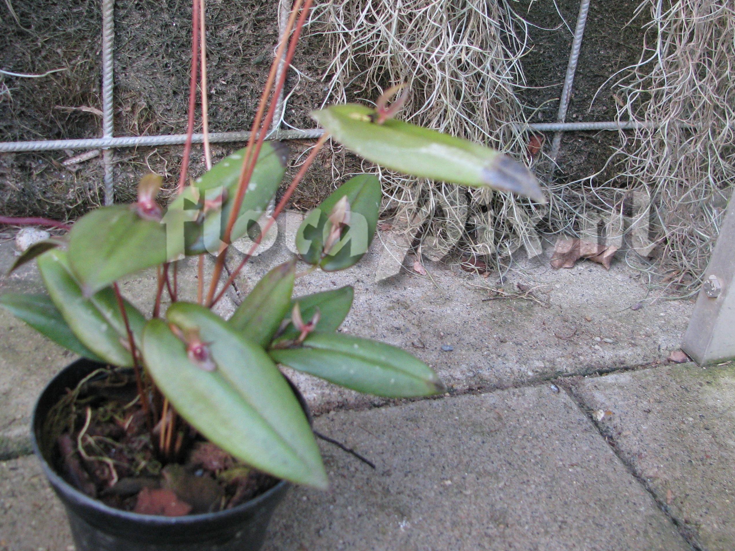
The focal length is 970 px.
depth of the reddish orchid stem located at 267,91 (centimeters):
43.4
